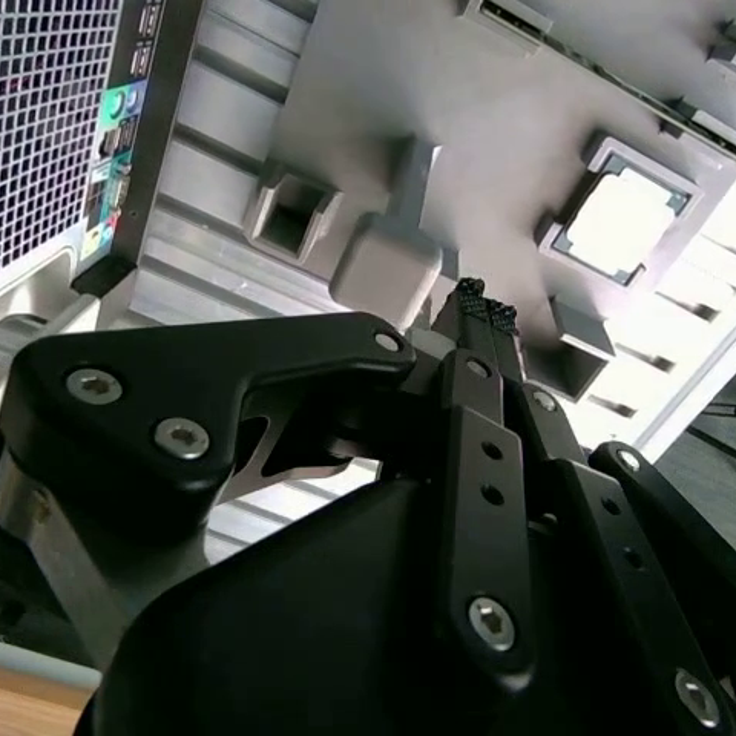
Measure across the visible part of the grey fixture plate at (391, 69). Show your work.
True size: about 21.6 cm
Opposite edges: (292, 86), (656, 283)
Size in the image = sqrt((656 - 292)^2 + (283 - 86)^2) = 414 px
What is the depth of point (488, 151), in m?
0.303
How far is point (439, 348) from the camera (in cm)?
13.4
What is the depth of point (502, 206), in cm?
31.7
